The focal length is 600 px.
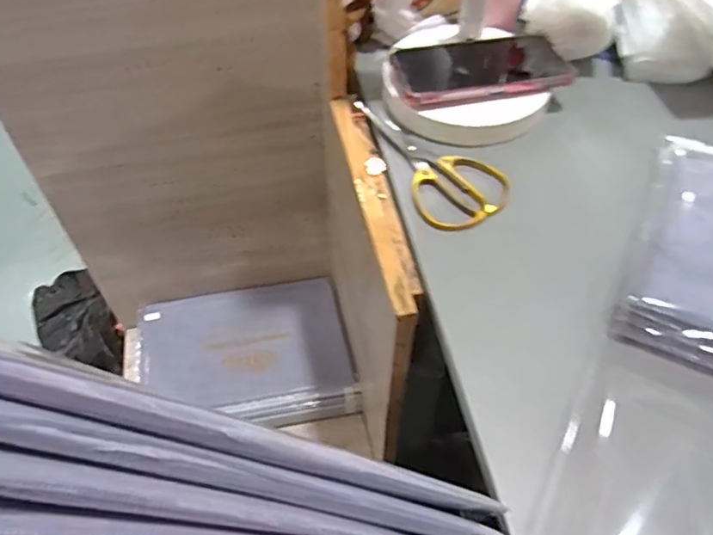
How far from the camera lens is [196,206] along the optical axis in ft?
2.469

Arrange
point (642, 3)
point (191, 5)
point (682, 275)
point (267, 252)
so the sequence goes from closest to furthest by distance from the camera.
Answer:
point (682, 275), point (191, 5), point (642, 3), point (267, 252)

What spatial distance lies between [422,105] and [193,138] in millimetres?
266

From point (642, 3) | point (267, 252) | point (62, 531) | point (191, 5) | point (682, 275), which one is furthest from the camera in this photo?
point (267, 252)

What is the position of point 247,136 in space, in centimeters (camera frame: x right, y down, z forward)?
(-12.5, -15.0, 68.3)

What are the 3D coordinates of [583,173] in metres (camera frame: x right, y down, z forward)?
(0.217, -0.090, 0.572)

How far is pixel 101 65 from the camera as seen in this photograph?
580 millimetres

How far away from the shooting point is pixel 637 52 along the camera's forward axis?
613 millimetres

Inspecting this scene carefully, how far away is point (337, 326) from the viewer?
33.47 inches

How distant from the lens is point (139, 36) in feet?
1.844

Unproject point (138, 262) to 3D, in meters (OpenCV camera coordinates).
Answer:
(-0.303, -0.007, 0.826)

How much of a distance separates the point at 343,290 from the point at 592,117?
1.315 feet

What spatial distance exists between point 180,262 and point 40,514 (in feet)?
2.373

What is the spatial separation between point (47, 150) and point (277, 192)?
265mm

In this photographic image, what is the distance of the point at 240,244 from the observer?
0.828 metres

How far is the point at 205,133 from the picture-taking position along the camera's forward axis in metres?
0.664

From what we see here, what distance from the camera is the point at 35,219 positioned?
149.8 cm

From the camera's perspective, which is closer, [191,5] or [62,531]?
[62,531]

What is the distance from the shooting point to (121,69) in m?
0.587

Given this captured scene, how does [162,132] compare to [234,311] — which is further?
[234,311]

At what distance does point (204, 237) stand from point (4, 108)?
28.1 cm

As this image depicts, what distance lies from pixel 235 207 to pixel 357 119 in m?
0.236

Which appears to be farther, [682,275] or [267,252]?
[267,252]
